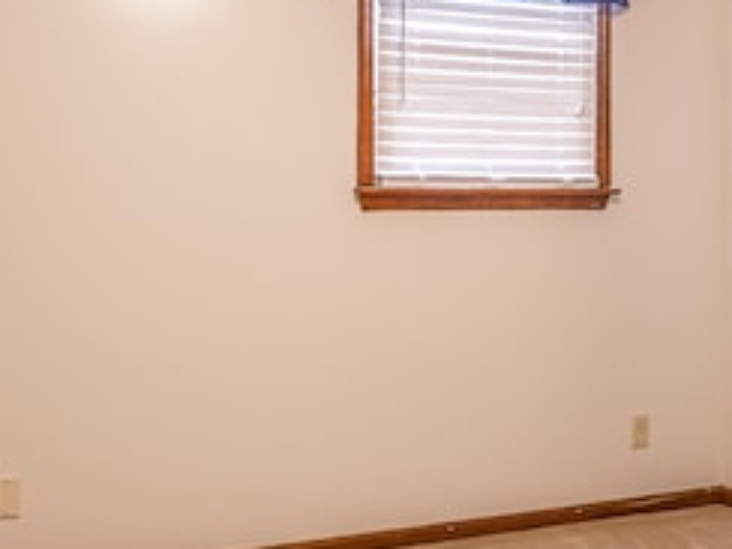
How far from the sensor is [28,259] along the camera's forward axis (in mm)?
3572

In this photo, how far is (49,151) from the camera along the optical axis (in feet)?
11.7

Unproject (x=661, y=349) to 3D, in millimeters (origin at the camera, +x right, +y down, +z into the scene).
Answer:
(1048, 266, 4462)

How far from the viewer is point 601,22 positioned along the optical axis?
4.23 m

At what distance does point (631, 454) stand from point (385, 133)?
1450mm

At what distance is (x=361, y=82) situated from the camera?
3.91 meters

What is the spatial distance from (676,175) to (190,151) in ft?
5.76

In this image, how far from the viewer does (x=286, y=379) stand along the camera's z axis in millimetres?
3893

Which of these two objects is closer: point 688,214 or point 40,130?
point 40,130

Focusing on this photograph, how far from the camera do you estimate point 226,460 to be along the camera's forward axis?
12.6 ft

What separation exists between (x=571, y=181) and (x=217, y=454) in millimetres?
1463

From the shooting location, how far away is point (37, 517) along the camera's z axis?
11.9ft

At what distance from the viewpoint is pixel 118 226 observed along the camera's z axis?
3658mm

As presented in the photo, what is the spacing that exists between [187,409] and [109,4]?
1.17m

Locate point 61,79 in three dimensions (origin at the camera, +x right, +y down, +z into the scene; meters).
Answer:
(-0.83, -0.54, 3.56)

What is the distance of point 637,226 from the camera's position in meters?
4.38

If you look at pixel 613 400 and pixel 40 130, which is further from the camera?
pixel 613 400

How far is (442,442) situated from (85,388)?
1141 millimetres

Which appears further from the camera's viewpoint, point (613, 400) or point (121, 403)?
point (613, 400)

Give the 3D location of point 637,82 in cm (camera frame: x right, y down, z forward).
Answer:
(94, -67, 434)

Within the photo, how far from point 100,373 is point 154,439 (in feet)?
0.81
